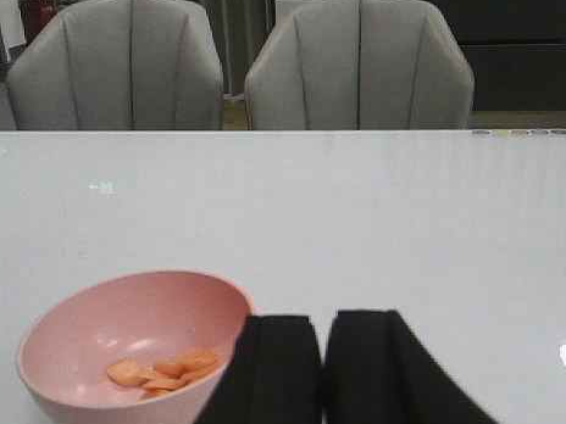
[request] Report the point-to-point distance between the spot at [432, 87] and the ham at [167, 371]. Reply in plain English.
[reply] I'd say 0.95 meters.
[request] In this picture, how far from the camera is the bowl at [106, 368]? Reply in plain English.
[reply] 0.39 meters, roughly.
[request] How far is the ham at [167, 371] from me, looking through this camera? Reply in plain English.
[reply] I'd say 0.38 meters.
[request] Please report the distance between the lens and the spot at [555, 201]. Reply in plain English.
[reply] The spot at [555, 201] sits about 0.63 meters away.
